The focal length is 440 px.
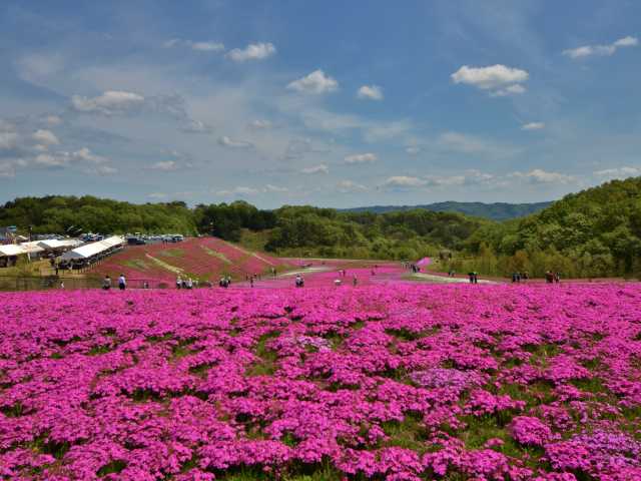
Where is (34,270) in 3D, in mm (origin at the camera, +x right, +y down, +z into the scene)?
(-30517, 3153, 47031)

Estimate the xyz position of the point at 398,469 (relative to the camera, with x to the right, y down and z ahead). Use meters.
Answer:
(1.43, 4.21, 8.10)

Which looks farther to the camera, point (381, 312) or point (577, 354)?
point (381, 312)

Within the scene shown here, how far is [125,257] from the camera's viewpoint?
187 feet

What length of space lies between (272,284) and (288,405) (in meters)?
37.4

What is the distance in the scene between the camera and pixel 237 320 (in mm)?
19000

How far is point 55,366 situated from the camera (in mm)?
14266

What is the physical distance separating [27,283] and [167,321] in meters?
24.6

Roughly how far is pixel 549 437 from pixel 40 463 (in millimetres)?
10462

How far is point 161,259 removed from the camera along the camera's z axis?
2402 inches

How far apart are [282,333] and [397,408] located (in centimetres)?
706

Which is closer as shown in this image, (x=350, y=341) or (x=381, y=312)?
(x=350, y=341)

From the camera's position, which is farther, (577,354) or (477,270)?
(477,270)

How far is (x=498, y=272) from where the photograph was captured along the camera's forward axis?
5744cm

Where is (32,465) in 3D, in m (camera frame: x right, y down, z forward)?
(-5.70, 4.45, 8.72)

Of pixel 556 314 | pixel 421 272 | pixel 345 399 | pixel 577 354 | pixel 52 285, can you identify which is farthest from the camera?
pixel 421 272

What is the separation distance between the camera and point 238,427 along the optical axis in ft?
32.5

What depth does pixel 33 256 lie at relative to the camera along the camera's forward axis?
64.5 meters

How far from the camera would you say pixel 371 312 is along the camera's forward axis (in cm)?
1959

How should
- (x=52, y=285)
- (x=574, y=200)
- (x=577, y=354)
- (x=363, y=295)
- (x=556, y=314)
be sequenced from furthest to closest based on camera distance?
(x=574, y=200) > (x=52, y=285) > (x=363, y=295) > (x=556, y=314) > (x=577, y=354)

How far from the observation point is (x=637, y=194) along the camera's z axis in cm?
7131

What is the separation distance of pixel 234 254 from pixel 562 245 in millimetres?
52265

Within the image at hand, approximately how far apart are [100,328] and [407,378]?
12619mm
